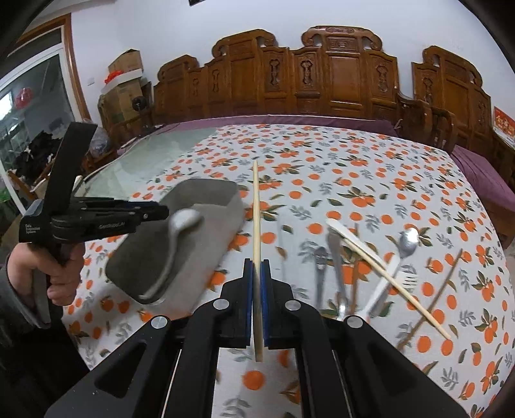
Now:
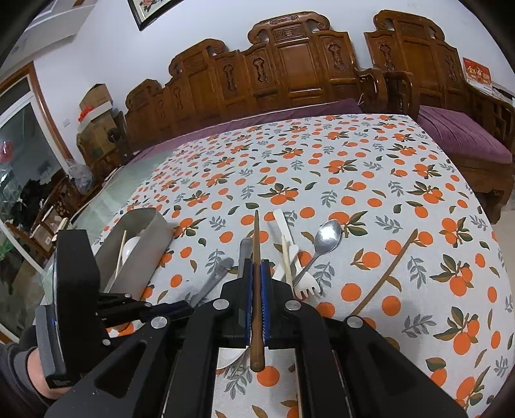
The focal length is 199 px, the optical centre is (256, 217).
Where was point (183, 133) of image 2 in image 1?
[214, 117]
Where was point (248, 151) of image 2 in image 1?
[312, 149]
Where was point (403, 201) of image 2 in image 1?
[452, 225]
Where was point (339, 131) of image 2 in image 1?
[394, 152]
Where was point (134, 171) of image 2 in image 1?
[164, 142]
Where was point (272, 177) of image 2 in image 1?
[347, 179]
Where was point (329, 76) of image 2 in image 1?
[372, 94]
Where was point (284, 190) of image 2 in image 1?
[361, 195]
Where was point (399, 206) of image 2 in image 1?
[450, 228]
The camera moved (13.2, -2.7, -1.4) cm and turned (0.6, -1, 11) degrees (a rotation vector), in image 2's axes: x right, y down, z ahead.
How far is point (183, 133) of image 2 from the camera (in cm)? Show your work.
Match in image 1: (214, 117)
Lens distortion: too large to triangulate
Depth by eye ≈ 144.0 cm
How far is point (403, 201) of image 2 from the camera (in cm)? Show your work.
Match in image 1: (452, 225)
Lens distortion: too large to triangulate
Depth by eye ≈ 22.2 cm
